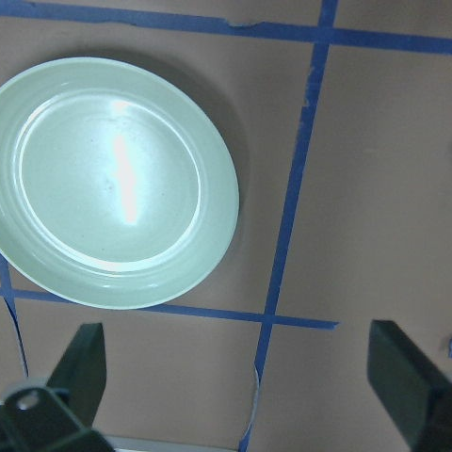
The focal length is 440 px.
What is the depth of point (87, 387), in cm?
12.3
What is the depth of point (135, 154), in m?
0.32
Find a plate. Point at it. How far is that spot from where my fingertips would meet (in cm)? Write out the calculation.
Where the fingertips would meet: at (235, 332), depth ~ 15.9 cm
Plate: at (104, 188), depth ~ 33.4 cm
Ahead = object depth - fingertip depth = 33.4 - 15.9 = 17.5 cm
Right of the fingertips ~ -8.7 cm
Down from the fingertips ~ -6.6 cm
Straight-line distance = sqrt(ahead**2 + right**2 + down**2) = sqrt(17.5**2 + (-8.7)**2 + (-6.6)**2) = 20.6 cm
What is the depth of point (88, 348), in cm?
12.4
